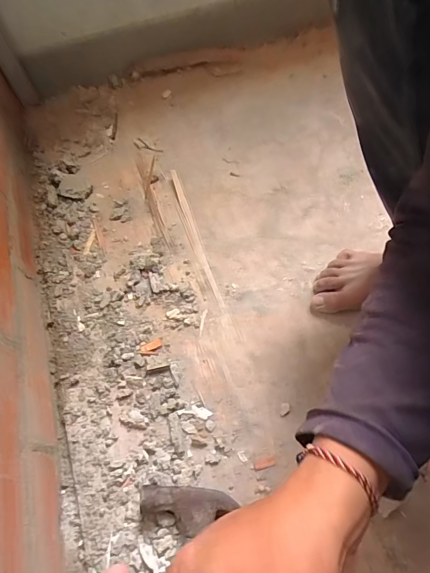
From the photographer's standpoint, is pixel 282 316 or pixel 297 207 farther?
pixel 297 207

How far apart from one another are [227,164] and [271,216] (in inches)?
4.96

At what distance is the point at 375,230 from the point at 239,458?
377mm

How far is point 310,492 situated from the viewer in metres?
0.193

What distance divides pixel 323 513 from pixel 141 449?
0.312 metres

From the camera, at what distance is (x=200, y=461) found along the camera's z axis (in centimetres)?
43.9

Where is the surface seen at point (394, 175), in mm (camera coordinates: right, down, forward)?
(180, -111, 379)

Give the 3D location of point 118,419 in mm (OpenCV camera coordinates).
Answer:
(-119, 165, 468)

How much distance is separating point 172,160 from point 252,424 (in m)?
0.446

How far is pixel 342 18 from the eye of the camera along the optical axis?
0.285 meters

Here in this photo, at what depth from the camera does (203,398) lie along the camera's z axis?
0.474 m

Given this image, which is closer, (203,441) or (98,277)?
(203,441)

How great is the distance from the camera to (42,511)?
0.399m

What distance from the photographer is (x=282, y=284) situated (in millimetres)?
543

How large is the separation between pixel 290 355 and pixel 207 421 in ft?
0.440

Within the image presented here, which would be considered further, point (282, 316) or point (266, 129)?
point (266, 129)

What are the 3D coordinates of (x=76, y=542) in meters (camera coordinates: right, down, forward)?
(-0.152, 0.282, 0.417)

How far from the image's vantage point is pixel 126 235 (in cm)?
59.8

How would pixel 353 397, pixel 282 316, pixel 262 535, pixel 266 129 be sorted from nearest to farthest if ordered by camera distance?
pixel 262 535 → pixel 353 397 → pixel 282 316 → pixel 266 129

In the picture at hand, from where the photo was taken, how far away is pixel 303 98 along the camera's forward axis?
2.366ft

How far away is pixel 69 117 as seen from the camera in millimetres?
699

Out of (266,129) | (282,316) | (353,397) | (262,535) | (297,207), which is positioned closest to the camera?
(262,535)

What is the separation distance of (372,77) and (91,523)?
0.518m
